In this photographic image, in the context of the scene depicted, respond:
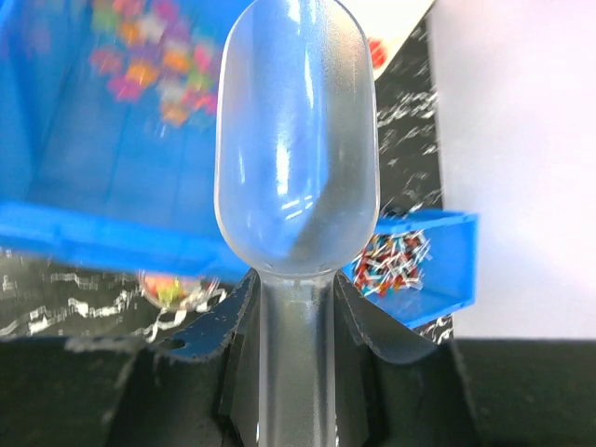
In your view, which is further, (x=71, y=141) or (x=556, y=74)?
(x=556, y=74)

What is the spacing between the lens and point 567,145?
52.1 centimetres

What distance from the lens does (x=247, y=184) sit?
114 mm

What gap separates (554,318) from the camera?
602mm

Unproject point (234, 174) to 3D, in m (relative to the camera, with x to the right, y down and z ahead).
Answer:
(-0.021, -0.017, 0.115)

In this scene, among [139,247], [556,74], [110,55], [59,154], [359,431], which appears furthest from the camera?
[556,74]

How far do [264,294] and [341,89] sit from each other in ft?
0.230

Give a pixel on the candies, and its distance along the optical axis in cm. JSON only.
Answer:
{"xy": [154, 56], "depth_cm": 28.1}

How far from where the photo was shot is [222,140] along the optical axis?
0.119m

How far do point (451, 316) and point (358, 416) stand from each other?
78.9cm

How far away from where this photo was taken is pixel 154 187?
255 mm

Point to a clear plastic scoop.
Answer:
(298, 140)

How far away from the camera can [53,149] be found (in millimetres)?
231

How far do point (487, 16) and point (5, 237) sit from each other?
0.673 metres

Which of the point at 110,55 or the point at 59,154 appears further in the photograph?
the point at 110,55

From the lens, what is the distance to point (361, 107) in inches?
4.76

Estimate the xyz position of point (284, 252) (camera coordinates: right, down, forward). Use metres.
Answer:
(-0.005, 0.008, 0.112)

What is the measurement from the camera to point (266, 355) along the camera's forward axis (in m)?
0.116

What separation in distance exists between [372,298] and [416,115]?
33.0 centimetres
